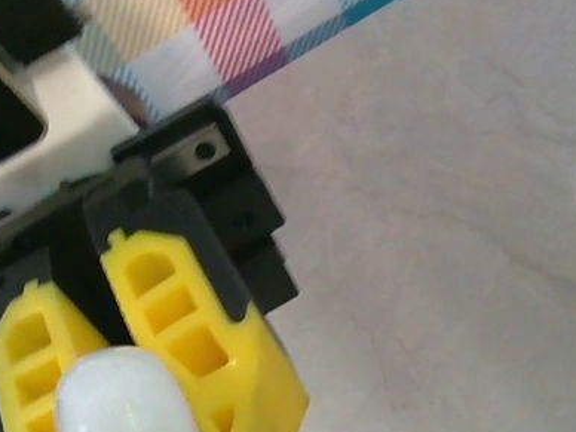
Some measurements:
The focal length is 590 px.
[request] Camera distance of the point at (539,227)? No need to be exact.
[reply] 44 centimetres
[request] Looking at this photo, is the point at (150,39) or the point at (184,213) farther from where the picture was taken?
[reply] the point at (150,39)
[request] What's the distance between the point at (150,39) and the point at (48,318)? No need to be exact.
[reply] 59 centimetres
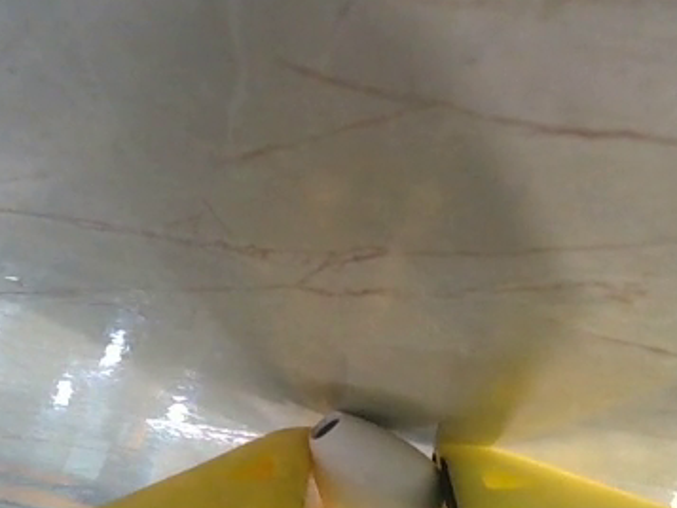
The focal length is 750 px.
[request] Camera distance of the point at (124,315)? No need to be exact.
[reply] 8 centimetres
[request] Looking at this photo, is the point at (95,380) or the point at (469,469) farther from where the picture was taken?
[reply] the point at (95,380)
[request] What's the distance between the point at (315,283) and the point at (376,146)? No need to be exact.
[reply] 2 centimetres
